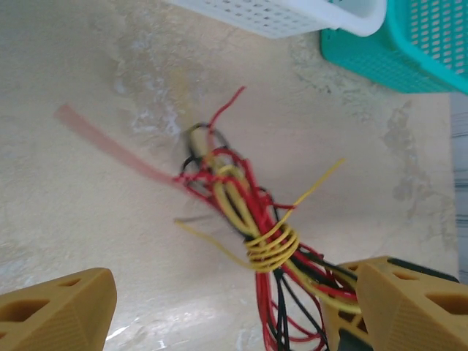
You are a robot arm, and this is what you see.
Guess how far the teal basket at (x=417, y=54) is from the lens. Answer in a sentence. It's roughly 272 millimeters from the lens.
In the gripper's frame, what's the up/down move from the current aim to the white basket at (x=272, y=18)? Answer in a sentence. The white basket at (x=272, y=18) is 85 millimeters up.
How far laterally do the gripper fingers have to travel to be aligned with the white basket at (x=272, y=18)? Tell me briefly. 33 millimeters to the right, roughly.
sideways + vertical offset from gripper axis to the teal basket at (x=417, y=54)
Answer in a sentence. You'd go 177 millimeters to the right and 56 millimeters up.
